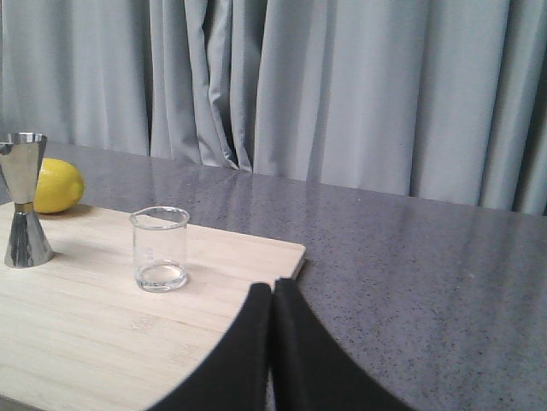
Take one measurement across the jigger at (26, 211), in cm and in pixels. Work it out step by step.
Actual size ~ 12.2 cm
Opposite edges: (22, 132), (29, 267)
Size in pixels = sqrt((29 - 22)**2 + (267 - 132)**2) = 135 px
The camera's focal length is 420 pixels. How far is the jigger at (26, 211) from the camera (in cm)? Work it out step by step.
Distance = focal length * actual size / size in pixels = 420 * 12.2 / 135 = 38.0 cm
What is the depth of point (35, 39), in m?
0.88
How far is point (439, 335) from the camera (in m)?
0.36
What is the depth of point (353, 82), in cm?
72.2
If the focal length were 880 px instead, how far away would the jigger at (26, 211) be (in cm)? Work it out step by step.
Distance = focal length * actual size / size in pixels = 880 * 12.2 / 135 = 79.5 cm
